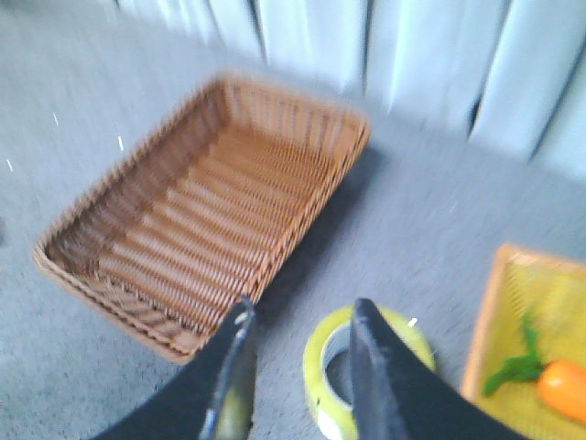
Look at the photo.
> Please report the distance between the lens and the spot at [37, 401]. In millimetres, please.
435
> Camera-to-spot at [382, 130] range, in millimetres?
616
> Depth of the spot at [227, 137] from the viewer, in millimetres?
621
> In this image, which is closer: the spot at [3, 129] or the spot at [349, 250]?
spot at [349, 250]
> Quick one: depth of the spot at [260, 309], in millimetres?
470
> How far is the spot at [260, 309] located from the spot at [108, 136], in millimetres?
376
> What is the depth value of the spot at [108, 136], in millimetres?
666
